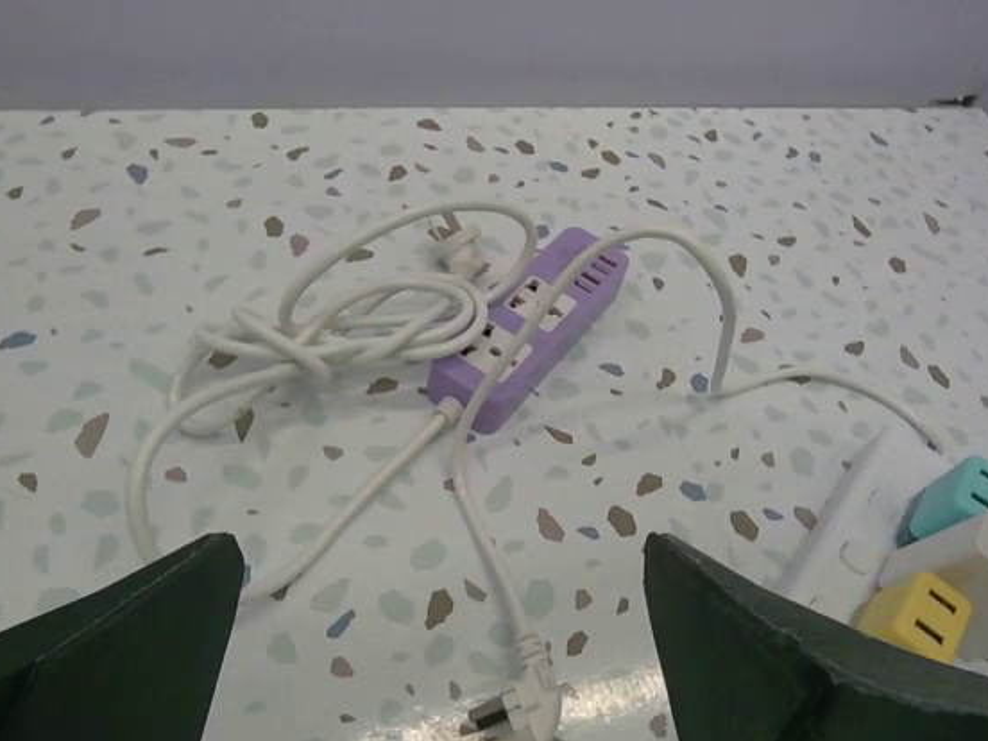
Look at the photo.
[request] Determine if the end effector, advanced 4 cm along its pointing direction, would still be short of the white adapter near (981, 555).
A) No
B) Yes
[reply] B
[request] Lateral offset direction of the teal adapter near (978, 487) relative to the TCP: left or right?
A) right
B) left
[reply] A
[request] does the gripper need to shift right to line up with the white power strip near (831, 577)
A) No
B) Yes
[reply] B
[request] Left or right of the gripper: the white adapter near (981, 555)?
A) left
B) right
[reply] B
[request] If we only count the gripper's forward direction, how far is the white power strip near (831, 577) from the fingertips?
A) 6.0 cm
B) 21.9 cm
C) 9.3 cm
D) 14.3 cm
[reply] C
